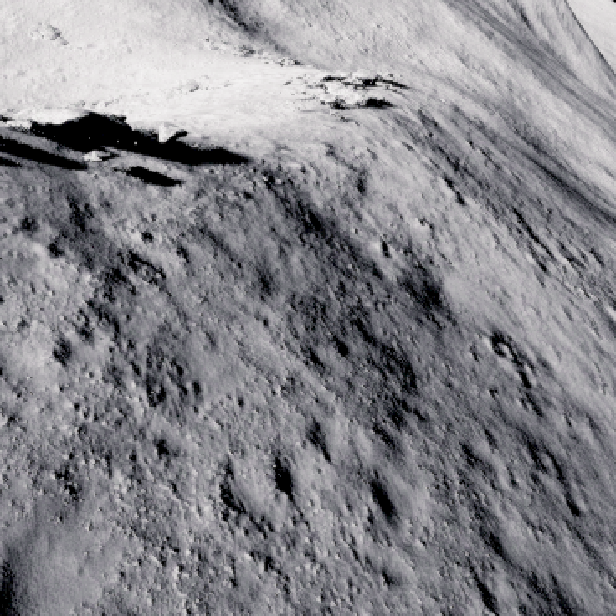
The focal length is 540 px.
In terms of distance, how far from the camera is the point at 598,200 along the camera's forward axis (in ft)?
228

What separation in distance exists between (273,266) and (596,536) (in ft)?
31.8

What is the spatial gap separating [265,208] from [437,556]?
10.2 meters

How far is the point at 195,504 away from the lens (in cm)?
768

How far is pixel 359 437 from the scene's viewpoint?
10226mm

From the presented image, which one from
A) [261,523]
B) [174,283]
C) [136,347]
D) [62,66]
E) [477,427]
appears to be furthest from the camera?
[62,66]

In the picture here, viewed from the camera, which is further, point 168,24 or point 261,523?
point 168,24

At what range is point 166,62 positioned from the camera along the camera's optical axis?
180ft

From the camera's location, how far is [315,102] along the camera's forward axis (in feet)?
104

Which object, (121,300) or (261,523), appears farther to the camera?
(121,300)

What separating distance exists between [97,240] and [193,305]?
2.60m

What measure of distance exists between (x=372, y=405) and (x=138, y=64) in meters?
52.6

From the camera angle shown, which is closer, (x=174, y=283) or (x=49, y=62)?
(x=174, y=283)

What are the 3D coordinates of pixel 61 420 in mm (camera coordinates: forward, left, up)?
(7791, 3571, -1675)

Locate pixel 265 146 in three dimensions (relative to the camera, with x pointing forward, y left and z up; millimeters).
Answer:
(21375, 1581, 6032)

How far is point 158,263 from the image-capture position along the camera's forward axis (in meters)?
11.6

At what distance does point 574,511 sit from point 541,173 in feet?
105

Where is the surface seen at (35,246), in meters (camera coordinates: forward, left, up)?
(10.39, 5.05, 1.07)

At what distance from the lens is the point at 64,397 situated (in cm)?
810

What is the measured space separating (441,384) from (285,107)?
21.8 meters

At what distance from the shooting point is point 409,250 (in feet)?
58.3

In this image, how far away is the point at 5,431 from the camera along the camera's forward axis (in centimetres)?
733

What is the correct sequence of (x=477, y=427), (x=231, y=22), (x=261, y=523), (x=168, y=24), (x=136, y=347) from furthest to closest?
(x=231, y=22) → (x=168, y=24) → (x=477, y=427) → (x=136, y=347) → (x=261, y=523)
